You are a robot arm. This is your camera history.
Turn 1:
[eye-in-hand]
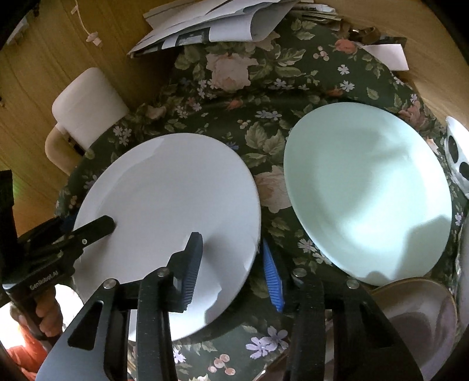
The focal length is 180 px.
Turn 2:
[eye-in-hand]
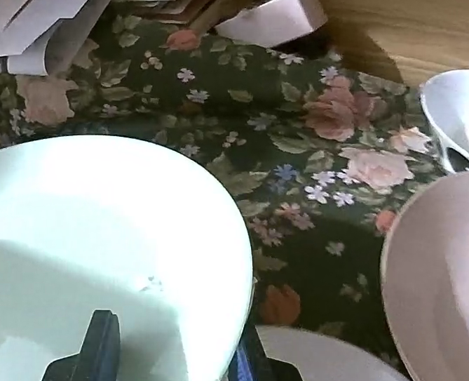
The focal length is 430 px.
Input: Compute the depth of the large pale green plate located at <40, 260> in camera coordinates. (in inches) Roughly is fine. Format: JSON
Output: {"result_in": 5}
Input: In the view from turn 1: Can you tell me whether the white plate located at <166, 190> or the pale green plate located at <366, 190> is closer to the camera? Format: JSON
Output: {"result": "pale green plate"}
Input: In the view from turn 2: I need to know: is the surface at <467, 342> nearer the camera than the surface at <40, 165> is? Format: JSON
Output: {"result": false}
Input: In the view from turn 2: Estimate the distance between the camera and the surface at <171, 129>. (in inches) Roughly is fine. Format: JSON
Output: {"result_in": 14}
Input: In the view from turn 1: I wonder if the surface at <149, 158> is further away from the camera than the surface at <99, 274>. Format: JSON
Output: {"result": true}
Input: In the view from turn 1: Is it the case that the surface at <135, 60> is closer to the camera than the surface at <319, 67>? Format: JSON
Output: {"result": false}
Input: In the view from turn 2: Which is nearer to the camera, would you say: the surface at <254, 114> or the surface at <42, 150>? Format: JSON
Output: {"result": "surface at <42, 150>"}
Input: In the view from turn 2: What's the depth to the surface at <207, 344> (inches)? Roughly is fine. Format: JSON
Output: {"result_in": 4}
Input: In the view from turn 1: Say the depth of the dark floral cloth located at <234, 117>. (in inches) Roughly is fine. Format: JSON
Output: {"result_in": 8}
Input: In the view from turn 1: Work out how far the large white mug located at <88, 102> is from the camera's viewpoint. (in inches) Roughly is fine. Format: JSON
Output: {"result_in": 5}
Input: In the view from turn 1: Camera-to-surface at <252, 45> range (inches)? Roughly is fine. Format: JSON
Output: {"result_in": 5}
